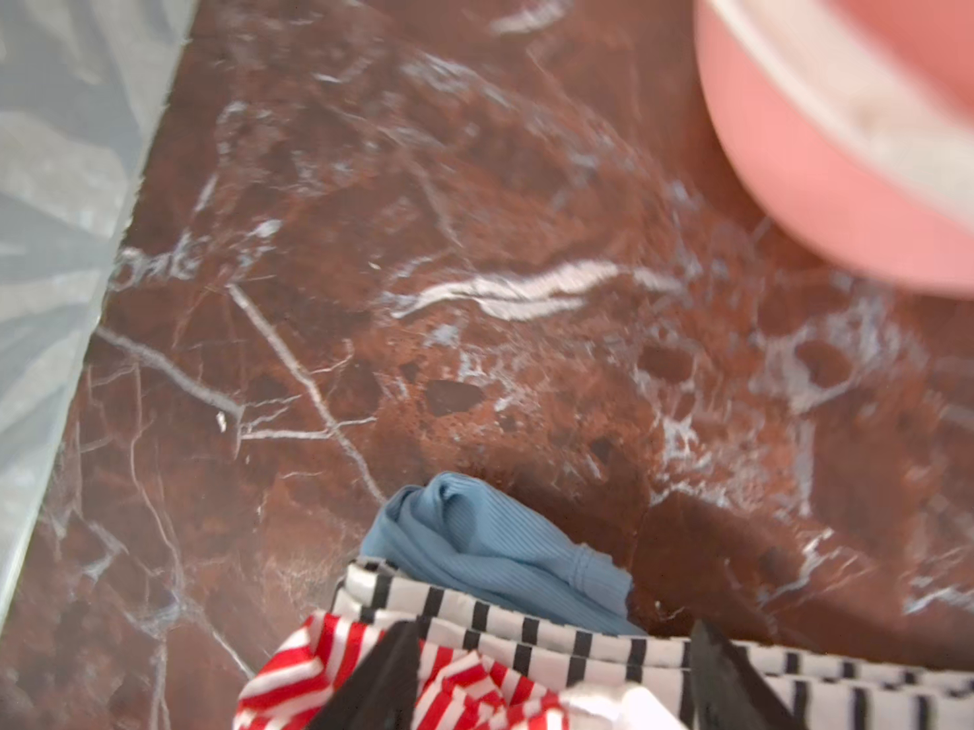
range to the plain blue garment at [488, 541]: 0.164 meters
